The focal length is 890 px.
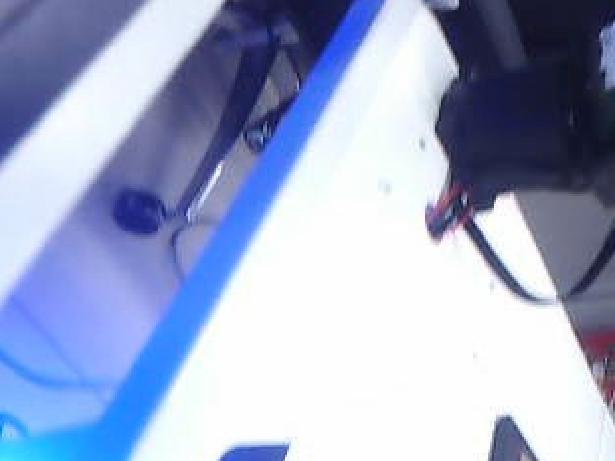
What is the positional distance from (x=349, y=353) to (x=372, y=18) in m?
0.165

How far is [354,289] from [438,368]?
0.069m

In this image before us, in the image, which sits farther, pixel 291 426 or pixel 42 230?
pixel 291 426

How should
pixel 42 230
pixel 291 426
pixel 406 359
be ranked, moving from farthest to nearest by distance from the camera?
pixel 406 359 → pixel 291 426 → pixel 42 230

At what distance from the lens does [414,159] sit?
1.310 feet

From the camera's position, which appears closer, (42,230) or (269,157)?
(42,230)

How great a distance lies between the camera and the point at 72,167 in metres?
0.221

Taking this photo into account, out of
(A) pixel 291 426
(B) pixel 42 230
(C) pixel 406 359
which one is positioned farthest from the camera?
(C) pixel 406 359

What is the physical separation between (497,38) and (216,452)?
2.696 feet

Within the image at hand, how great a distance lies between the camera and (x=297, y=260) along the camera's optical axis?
0.311m

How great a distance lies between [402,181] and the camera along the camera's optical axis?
386 mm

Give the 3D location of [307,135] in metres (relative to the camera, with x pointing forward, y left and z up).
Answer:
(0.346, 0.000, 0.036)

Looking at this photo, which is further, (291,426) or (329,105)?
(329,105)

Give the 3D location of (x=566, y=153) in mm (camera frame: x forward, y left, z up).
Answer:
(377, -110, 33)

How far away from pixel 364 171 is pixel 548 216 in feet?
6.949

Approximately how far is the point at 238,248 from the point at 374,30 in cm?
15.0

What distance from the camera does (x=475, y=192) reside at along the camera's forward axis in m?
0.419

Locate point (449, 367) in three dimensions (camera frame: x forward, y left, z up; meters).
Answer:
(0.390, -0.063, -0.060)

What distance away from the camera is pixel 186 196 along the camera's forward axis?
1.377m

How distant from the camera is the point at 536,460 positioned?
0.441 m

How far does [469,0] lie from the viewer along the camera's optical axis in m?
0.976

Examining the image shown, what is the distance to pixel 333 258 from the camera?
0.329m

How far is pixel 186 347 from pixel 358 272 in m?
0.096
